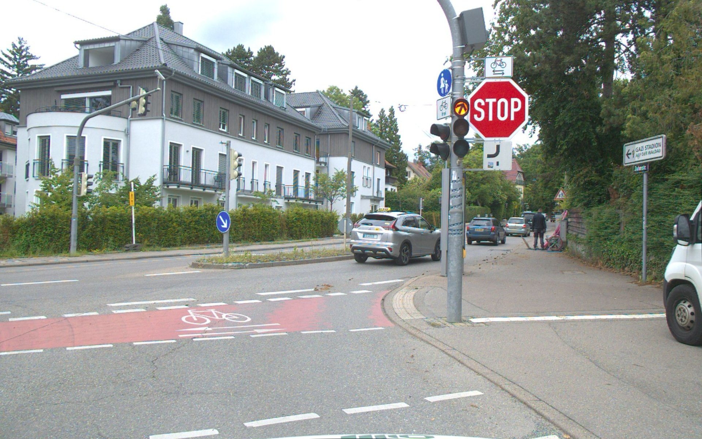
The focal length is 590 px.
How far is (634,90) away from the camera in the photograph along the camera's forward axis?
560 inches

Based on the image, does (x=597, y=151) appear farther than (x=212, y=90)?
No

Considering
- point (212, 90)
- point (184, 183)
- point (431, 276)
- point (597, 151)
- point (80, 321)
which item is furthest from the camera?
point (212, 90)

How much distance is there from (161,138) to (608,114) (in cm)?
2676

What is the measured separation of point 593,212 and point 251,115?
3058 centimetres

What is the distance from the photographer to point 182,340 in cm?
720

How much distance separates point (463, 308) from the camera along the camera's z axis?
33.4 feet

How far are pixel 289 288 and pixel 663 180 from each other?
8989mm

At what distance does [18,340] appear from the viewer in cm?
713

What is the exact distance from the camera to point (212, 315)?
9.20 metres

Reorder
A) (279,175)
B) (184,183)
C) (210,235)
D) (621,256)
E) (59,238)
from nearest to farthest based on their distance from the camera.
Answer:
(621,256)
(59,238)
(210,235)
(184,183)
(279,175)

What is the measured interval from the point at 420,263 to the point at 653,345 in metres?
12.3

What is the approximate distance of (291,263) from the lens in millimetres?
18104

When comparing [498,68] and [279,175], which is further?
[279,175]

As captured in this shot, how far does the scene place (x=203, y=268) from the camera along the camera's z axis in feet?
54.5

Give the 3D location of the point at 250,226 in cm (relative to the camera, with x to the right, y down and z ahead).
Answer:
(-591, 55, 3283)

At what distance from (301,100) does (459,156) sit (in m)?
59.2

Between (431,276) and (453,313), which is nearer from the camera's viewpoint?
(453,313)

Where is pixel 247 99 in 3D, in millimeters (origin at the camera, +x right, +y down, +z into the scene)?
(-7797, -7941, 42141)

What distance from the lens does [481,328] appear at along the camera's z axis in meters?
8.36

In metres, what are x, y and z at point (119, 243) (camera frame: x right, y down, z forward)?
(-10.79, 1.18, 26.78)

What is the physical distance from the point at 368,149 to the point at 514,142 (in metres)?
56.0

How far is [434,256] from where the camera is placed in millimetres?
20806
